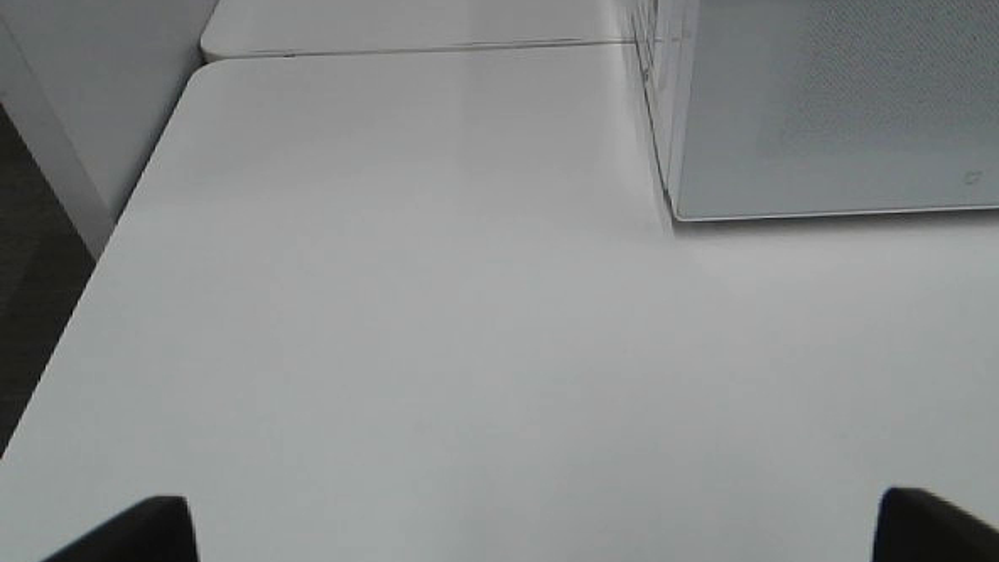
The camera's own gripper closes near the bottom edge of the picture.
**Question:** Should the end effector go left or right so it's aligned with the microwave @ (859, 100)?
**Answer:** right

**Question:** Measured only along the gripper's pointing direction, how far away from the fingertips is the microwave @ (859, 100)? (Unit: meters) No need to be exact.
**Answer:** 0.35 meters

